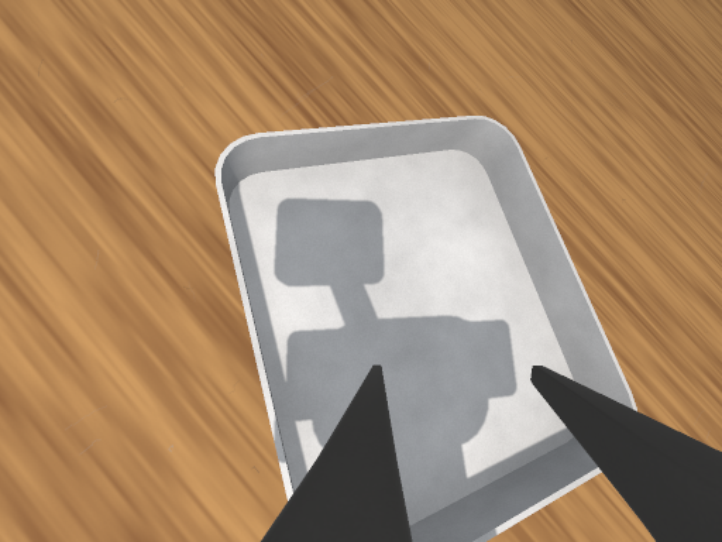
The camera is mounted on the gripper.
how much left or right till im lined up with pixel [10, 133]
Left by 0.190 meters.
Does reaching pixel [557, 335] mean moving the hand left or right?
Right.
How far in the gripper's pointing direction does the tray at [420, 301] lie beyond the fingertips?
0.070 meters.
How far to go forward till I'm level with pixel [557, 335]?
0.079 meters.
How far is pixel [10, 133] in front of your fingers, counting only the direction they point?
0.065 meters.
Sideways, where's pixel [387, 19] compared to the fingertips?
Left by 0.011 meters.
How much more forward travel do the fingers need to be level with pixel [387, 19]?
0.172 meters.
